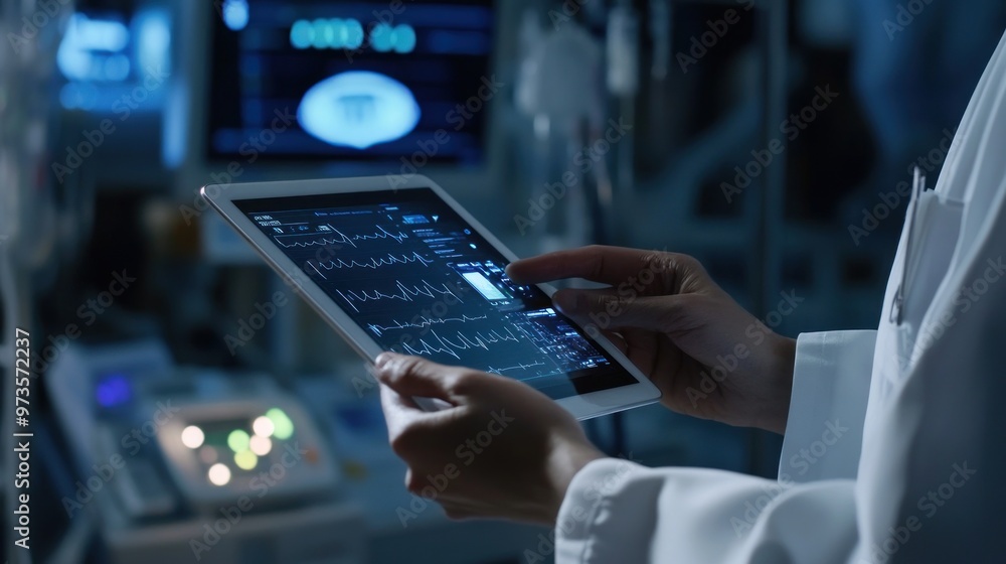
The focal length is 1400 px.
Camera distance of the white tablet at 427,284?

0.763 metres

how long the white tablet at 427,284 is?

0.270 metres

